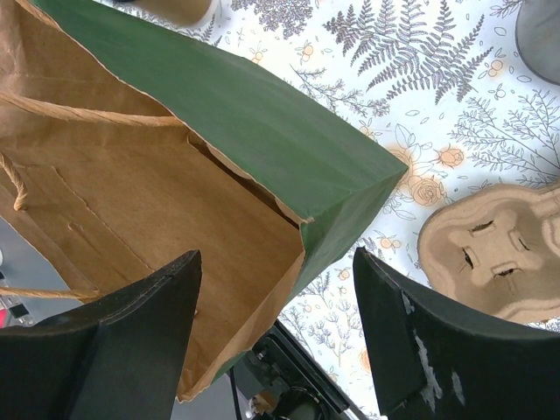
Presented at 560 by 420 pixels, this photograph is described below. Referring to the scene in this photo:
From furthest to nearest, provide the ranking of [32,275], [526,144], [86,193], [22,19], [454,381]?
[32,275] → [526,144] → [86,193] → [22,19] → [454,381]

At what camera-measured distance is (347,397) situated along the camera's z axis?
0.42 metres

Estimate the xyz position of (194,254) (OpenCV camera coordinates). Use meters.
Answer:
(-0.035, 0.017, 0.142)

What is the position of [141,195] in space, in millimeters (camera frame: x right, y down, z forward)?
(-108, -14, 267)

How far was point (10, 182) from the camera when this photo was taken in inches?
8.11

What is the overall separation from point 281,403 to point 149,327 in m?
0.39

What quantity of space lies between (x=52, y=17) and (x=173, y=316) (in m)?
0.13

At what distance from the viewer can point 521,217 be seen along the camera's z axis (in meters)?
0.28

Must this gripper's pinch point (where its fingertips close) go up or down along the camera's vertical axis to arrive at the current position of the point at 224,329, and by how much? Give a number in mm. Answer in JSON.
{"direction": "down", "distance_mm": 48}

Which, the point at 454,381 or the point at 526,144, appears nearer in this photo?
the point at 454,381

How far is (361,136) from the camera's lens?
31.2cm

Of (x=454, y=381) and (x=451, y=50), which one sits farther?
(x=451, y=50)

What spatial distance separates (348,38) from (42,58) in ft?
0.87

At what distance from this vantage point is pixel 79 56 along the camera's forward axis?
232 millimetres

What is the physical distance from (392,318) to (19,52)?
9.78 inches

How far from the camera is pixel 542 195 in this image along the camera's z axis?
0.805 feet

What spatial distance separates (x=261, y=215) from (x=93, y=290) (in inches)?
7.35

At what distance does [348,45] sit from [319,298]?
0.28m

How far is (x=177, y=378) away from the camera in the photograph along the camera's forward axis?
0.384ft

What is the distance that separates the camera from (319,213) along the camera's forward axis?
0.12 metres

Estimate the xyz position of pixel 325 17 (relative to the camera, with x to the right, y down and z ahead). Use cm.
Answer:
(4.7, -20.1, 35.0)

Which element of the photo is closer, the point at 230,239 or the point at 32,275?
the point at 230,239

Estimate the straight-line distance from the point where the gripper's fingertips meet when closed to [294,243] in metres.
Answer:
0.18

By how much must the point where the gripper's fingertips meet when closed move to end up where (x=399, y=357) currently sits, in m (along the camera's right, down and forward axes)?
(0.034, 0.020, -0.055)

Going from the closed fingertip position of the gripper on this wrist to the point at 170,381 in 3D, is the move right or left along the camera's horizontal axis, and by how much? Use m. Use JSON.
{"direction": "left", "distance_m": 0.034}

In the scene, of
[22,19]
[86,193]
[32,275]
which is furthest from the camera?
[32,275]

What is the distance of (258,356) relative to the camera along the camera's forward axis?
1.543 ft
